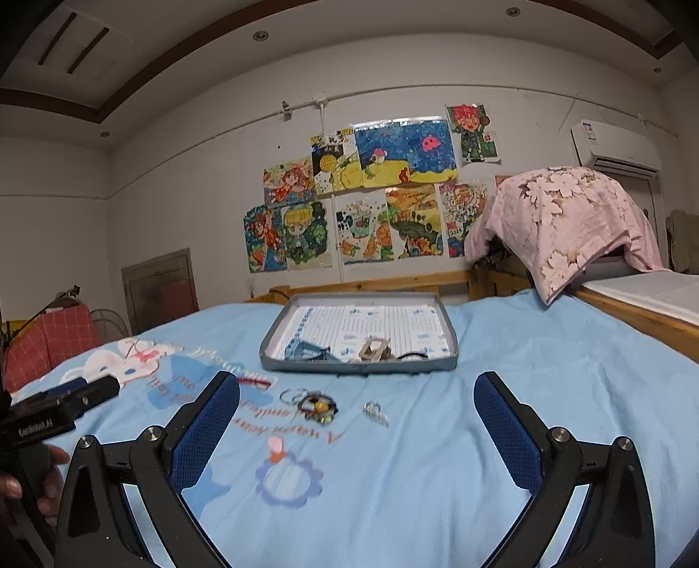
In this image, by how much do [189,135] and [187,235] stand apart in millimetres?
754

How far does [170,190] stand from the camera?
5.363ft

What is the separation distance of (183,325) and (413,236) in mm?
1111

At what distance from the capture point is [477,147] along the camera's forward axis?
1.24m

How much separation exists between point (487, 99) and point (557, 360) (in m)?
1.54

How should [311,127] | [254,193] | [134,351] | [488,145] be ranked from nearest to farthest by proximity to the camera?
[134,351] < [488,145] < [311,127] < [254,193]

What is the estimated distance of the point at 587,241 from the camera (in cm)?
48.4

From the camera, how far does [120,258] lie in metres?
1.84

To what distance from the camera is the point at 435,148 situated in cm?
128.6

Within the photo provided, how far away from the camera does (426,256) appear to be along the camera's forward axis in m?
1.37

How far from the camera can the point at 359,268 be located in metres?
1.44

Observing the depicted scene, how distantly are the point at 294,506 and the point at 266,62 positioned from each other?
213.3 cm

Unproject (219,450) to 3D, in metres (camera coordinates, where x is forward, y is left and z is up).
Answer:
(0.246, 0.147, -0.184)

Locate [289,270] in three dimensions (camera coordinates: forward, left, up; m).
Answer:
(1.520, 0.333, 0.074)

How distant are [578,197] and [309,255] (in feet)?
4.16

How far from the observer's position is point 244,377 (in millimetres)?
441

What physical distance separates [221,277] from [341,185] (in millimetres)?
913

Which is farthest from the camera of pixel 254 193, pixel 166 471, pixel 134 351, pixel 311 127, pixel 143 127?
pixel 143 127

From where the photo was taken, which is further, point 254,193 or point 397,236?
point 254,193

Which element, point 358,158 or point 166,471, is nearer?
point 166,471

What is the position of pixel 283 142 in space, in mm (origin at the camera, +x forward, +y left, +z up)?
(1436, 383, 818)

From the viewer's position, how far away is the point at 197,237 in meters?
1.62

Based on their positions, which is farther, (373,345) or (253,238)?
(253,238)
